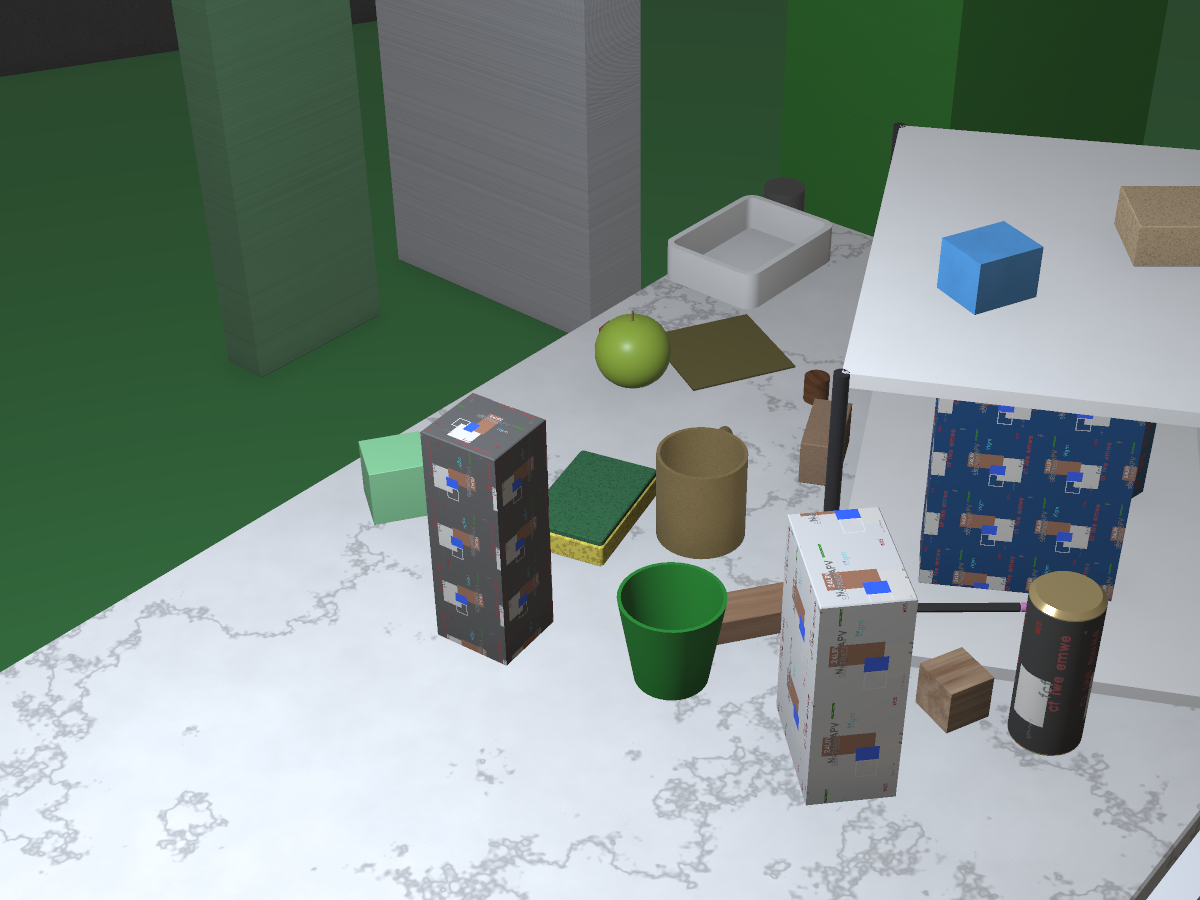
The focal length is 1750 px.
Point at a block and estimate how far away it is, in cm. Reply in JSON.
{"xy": [989, 267], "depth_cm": 125.0}
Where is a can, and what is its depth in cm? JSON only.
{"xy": [1056, 662], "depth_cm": 120.3}
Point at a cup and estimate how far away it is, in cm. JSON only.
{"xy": [671, 607], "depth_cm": 133.8}
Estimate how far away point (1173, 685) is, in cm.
130.0
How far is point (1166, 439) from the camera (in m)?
1.56
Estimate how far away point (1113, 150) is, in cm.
149.2
